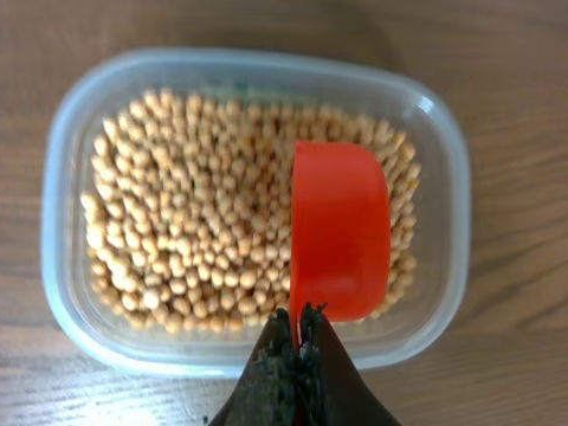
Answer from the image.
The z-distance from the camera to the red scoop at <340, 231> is 11.1 cm.
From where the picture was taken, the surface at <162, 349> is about 14.0 cm away.
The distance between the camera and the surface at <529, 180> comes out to 25.4 cm.
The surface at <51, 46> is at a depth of 19.4 cm.
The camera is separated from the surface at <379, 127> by 17.3 cm.
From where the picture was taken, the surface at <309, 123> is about 16.5 cm away.
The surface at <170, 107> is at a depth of 15.1 cm.
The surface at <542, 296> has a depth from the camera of 25.5 cm.
